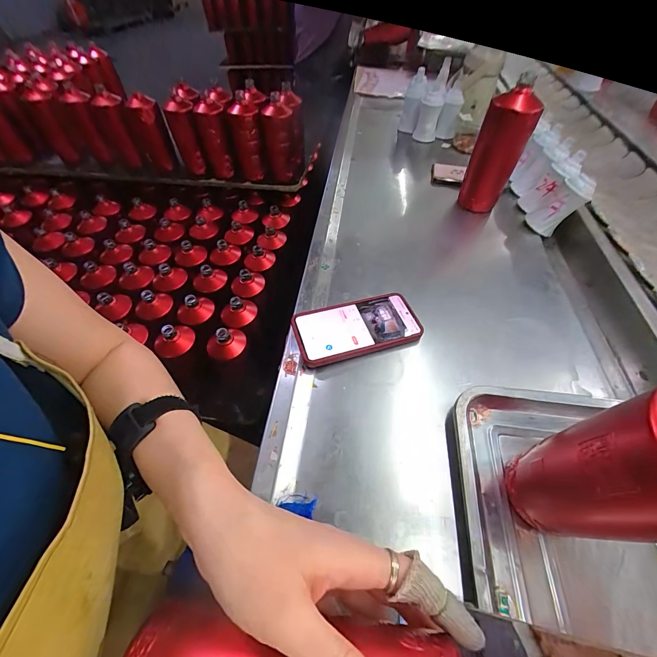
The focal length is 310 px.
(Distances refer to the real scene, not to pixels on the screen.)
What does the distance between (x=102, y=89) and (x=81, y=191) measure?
0.34m

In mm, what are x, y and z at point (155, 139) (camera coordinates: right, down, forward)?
(-510, -556, 912)

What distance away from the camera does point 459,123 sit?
33.81 inches

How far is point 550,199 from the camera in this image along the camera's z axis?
0.59 meters

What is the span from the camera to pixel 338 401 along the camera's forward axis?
371 mm

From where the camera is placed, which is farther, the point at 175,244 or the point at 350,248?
the point at 350,248

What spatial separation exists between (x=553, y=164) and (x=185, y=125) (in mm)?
942

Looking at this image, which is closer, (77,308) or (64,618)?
(64,618)

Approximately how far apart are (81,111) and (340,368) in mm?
1165

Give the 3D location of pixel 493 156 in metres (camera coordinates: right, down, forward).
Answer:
(0.301, -0.315, 0.567)

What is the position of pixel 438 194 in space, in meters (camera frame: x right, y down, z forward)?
(0.380, -0.462, 1.069)

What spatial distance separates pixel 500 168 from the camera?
0.58 m

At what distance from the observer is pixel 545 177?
0.61 metres

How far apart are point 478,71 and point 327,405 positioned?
2.997 feet

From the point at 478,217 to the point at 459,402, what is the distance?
0.50m

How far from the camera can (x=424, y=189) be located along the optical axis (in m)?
1.07

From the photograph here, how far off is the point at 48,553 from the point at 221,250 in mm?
745

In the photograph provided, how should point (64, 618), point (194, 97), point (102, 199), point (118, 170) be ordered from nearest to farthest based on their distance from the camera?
point (64, 618), point (194, 97), point (102, 199), point (118, 170)

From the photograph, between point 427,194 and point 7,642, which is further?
point 427,194

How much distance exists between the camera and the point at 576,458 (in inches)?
9.37

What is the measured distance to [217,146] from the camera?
90.3 centimetres

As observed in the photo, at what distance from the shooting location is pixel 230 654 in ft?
0.56

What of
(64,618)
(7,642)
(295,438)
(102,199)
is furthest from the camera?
(102,199)
